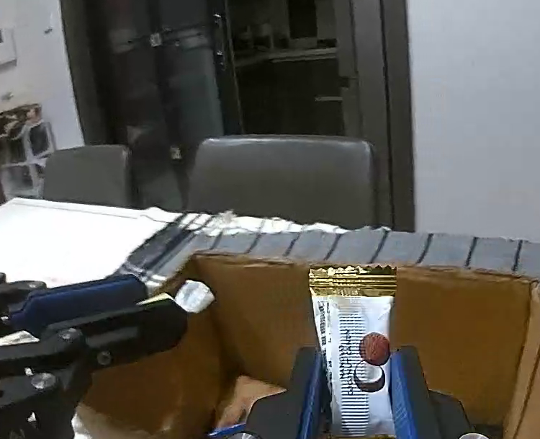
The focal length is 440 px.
Input: Looking at this photo, what's the depth of the point at (227, 259)?
Output: 301 millimetres
Input: Looking at this photo, what's the depth of the point at (46, 130)?
Output: 2157 millimetres
Input: Looking at this photo, what's the depth of the point at (79, 143)?
Output: 2100 millimetres
